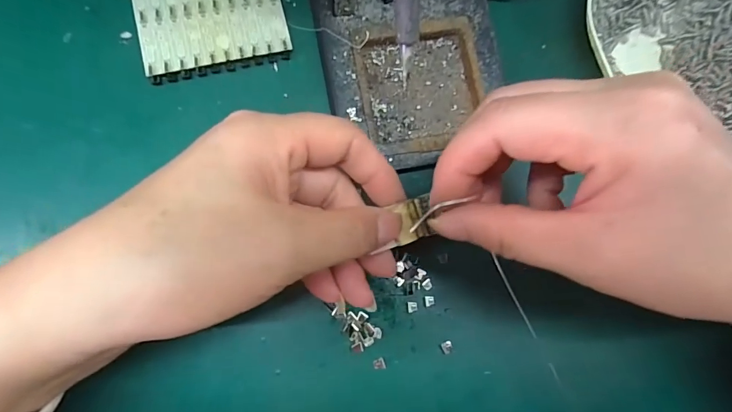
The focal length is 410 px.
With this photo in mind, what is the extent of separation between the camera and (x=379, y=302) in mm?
219

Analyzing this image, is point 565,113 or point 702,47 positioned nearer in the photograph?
point 565,113

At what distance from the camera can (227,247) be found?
0.127 metres

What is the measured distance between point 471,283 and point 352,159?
0.103 m

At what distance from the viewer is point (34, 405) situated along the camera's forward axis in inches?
5.80

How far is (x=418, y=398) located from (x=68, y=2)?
290 mm

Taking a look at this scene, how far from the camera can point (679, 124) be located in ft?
0.363

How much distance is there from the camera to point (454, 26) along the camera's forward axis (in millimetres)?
232

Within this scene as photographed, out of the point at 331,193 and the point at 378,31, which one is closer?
the point at 331,193

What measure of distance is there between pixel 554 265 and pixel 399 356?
10.5cm

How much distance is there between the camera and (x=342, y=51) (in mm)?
224

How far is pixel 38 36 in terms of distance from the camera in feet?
0.722

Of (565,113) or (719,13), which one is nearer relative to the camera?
(565,113)

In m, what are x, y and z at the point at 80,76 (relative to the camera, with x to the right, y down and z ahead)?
(-0.155, -0.070, 0.217)

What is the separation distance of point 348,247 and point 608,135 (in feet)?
0.296

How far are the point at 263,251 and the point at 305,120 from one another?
0.180 ft

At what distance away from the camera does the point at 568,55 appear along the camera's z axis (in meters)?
0.245

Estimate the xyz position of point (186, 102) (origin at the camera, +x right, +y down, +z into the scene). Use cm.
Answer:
(-10.0, -5.7, 22.4)

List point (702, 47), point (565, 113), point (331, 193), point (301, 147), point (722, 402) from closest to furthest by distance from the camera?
1. point (565, 113)
2. point (301, 147)
3. point (331, 193)
4. point (722, 402)
5. point (702, 47)

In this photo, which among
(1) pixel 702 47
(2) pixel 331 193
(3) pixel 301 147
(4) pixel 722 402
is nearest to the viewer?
(3) pixel 301 147

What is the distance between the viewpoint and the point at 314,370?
8.30 inches

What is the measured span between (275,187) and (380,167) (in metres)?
0.050

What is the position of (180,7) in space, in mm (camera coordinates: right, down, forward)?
(-105, -112, 225)
